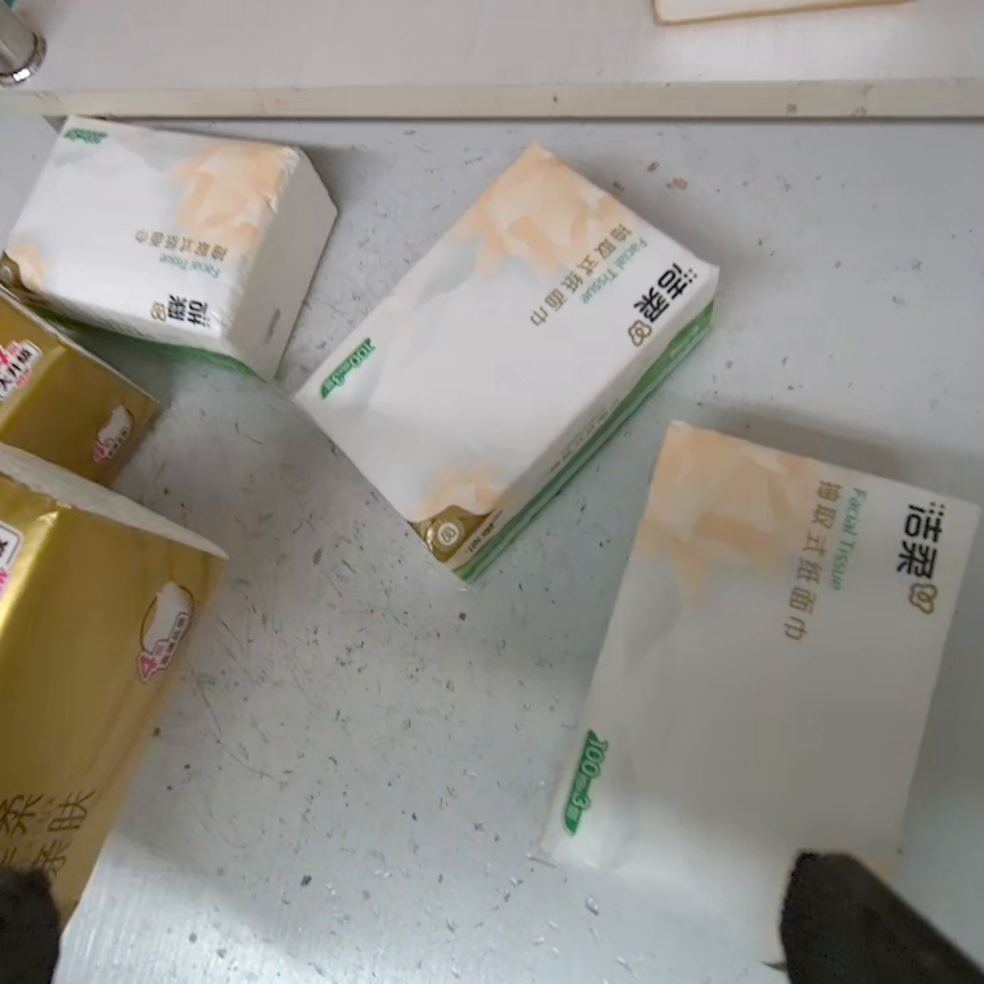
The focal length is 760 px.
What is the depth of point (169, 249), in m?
0.333
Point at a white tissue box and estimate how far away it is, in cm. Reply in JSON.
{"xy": [169, 232], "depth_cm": 33.5}
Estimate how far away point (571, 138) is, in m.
0.356
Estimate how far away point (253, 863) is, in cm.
30.1
